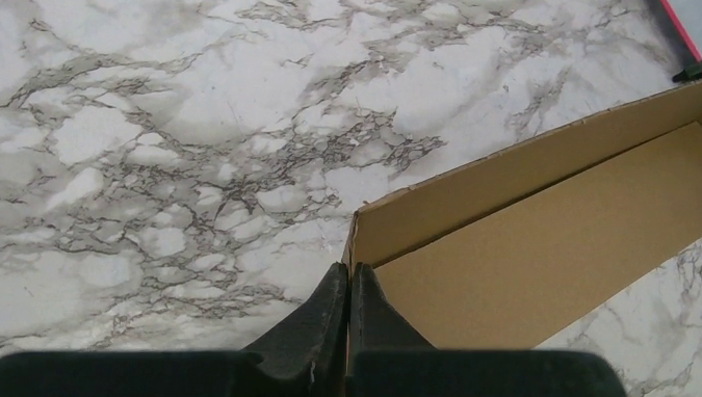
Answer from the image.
Q: What's the distance from my viewpoint to the point at (605,179), in meters?
A: 0.241m
Q: Tell me how far into the scene the point at (157,58) sits, measured from the camera. (Unit: meters)
A: 0.374m
Q: Could you estimate how far the point at (13,247) is from the camera, in meters?
A: 0.309m
Q: For this photo, is the point at (380,214) or the point at (114,67) closer to the camera?
A: the point at (380,214)
Q: Guess how far the point at (128,126) is from the lens. (Unit: meters)
A: 0.352m
Q: So how far away from us is the point at (289,99) in this picture, in meters?
A: 0.396m
